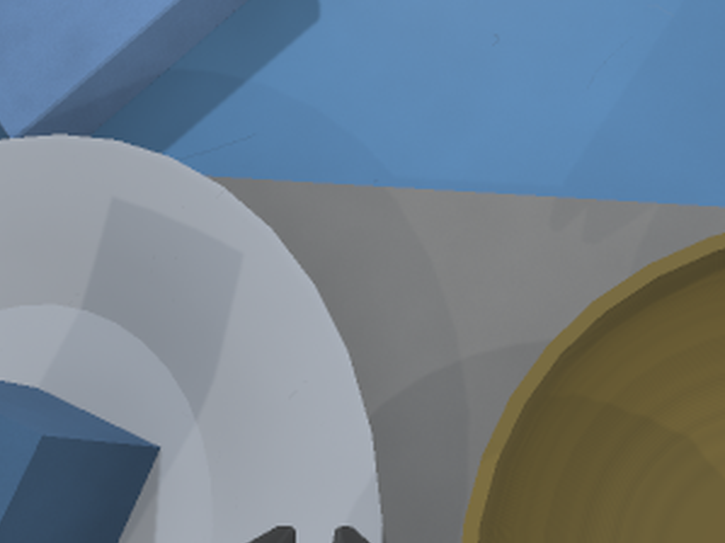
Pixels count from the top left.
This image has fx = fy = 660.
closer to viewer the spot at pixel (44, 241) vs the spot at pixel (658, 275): The spot at pixel (658, 275).
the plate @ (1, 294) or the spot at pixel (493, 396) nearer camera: The spot at pixel (493, 396).
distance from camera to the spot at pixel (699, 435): 15 centimetres.
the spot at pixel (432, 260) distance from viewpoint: 19 centimetres.
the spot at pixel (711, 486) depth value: 15 centimetres.
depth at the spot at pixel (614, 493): 15 centimetres.
